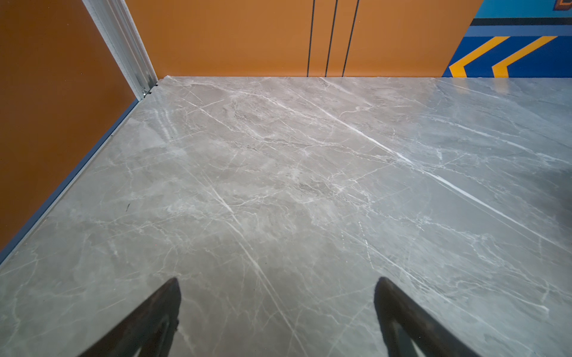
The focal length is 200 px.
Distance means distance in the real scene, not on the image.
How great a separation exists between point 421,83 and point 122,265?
19.78 inches

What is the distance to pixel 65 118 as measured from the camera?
27.5 centimetres

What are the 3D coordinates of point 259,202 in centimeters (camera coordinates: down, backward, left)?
(2.6, -20.9, 2.3)

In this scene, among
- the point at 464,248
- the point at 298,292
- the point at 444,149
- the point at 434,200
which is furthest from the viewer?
the point at 444,149

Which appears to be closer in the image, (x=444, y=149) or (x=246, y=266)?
(x=246, y=266)

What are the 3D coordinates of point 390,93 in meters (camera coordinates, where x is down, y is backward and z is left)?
(-0.135, -0.349, -0.190)

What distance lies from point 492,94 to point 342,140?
0.306 m

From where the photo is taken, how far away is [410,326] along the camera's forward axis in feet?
0.238

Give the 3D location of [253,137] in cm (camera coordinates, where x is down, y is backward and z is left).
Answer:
(-4.9, -27.6, 3.8)

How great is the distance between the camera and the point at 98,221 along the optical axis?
197mm

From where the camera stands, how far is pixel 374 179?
0.748 ft

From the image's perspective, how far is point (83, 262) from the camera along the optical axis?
0.172 m

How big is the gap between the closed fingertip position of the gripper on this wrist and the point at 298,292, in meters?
0.072

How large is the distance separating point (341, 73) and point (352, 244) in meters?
0.354

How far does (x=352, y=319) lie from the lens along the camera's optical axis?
0.145 m

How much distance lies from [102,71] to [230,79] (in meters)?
0.205

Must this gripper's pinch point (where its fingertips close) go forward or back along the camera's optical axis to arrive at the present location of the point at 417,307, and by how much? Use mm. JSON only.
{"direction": "back", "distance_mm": 19}

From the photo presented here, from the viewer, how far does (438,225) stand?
0.627ft

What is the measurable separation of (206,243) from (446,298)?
19.9 centimetres

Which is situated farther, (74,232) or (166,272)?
(74,232)

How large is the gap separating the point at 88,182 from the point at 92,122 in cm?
14.0

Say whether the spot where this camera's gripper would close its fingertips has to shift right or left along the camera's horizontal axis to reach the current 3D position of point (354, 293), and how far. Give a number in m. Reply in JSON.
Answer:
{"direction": "right", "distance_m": 0.058}

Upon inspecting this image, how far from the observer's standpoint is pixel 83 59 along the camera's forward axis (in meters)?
0.300

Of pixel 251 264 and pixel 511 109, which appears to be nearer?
pixel 251 264

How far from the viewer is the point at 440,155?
251mm

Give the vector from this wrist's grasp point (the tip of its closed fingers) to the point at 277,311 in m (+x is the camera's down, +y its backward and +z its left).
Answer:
(0.043, -0.055, 0.002)

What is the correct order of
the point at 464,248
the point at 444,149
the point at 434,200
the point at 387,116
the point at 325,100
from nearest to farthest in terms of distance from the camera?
the point at 464,248 < the point at 434,200 < the point at 444,149 < the point at 387,116 < the point at 325,100
